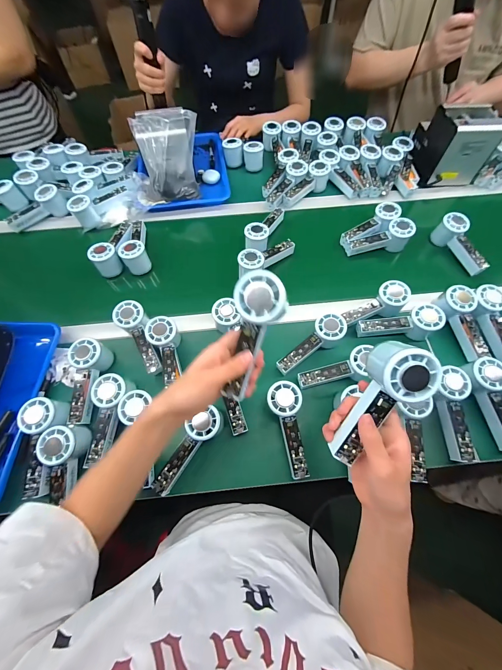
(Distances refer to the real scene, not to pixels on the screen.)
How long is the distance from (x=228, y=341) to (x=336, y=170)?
66.5 centimetres

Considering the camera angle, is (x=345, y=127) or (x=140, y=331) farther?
(x=345, y=127)

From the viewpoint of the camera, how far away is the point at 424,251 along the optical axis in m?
0.72

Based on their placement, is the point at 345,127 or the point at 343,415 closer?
the point at 343,415

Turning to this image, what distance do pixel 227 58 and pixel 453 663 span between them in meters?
1.51

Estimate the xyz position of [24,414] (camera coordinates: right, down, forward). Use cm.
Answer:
(-37.1, 13.1, 43.0)

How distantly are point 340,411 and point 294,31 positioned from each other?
3.484ft

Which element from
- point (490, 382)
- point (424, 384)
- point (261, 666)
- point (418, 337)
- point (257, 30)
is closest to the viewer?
point (261, 666)

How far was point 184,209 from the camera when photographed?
28.20 inches

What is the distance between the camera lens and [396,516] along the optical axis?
285mm

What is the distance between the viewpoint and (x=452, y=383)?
17.75 inches

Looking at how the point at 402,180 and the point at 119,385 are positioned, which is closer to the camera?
the point at 119,385

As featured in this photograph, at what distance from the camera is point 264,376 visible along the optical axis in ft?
1.69

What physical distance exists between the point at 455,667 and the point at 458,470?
25.54 inches

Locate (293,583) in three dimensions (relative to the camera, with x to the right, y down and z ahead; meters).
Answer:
(0.049, 0.290, 0.306)

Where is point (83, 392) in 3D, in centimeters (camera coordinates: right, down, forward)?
(-29.7, 10.1, 46.4)

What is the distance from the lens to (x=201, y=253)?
0.96 m

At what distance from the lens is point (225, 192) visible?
2.381 feet

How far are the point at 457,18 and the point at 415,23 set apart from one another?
0.21 metres

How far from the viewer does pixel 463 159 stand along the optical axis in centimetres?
69.5

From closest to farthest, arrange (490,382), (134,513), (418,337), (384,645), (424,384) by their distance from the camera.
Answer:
(424,384) → (384,645) → (490,382) → (418,337) → (134,513)

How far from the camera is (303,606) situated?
0.26 metres

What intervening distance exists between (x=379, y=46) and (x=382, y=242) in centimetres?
72.5
